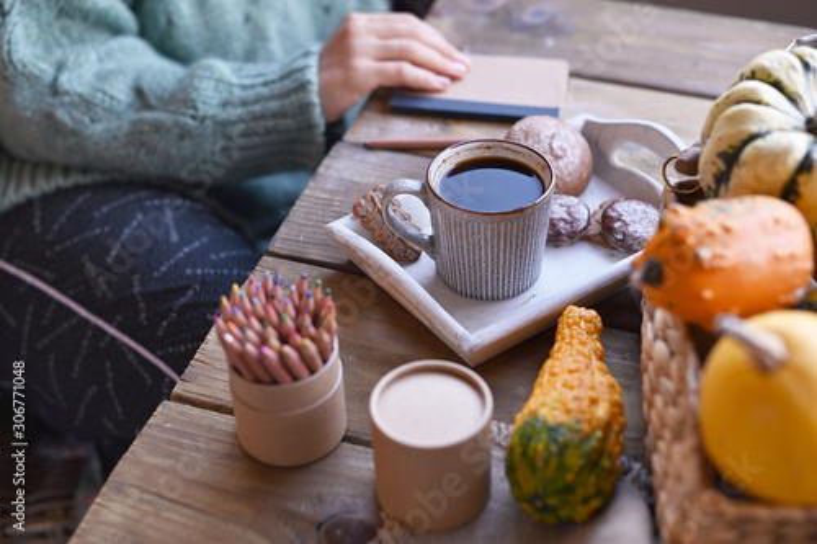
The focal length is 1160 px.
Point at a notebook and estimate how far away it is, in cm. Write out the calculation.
Location: (494, 90)
Endpoints: (389, 107), (566, 79)
Apparent size = √((566 - 389)² + (107 - 79)²) = 179 px
True size ≈ 18.1 cm
Depth = focal length × true size / apparent size = 1160 × 18.1 / 179 = 117.3 cm
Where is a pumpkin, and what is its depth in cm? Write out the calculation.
Location: (569, 428)
Endpoints: (553, 523), (587, 309)
Apparent size = √((587 - 553)² + (523 - 309)²) = 217 px
True size ≈ 13.9 cm
Depth = focal length × true size / apparent size = 1160 × 13.9 / 217 = 74.3 cm
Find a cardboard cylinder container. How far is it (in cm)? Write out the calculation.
Location: (432, 445)
Endpoints: (430, 361), (433, 530)
Apparent size = √((433 - 430)² + (530 - 361)²) = 169 px
True size ≈ 10.9 cm
Depth = focal length × true size / apparent size = 1160 × 10.9 / 169 = 74.8 cm
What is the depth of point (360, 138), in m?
1.136
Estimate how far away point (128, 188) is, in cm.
118.7
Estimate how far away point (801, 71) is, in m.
0.778
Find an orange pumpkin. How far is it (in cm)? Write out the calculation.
Location: (727, 258)
Endpoints: (633, 275), (812, 244)
Apparent size = √((812 - 633)² + (275 - 244)²) = 182 px
True size ≈ 10.9 cm
Depth = focal length × true size / apparent size = 1160 × 10.9 / 182 = 69.5 cm
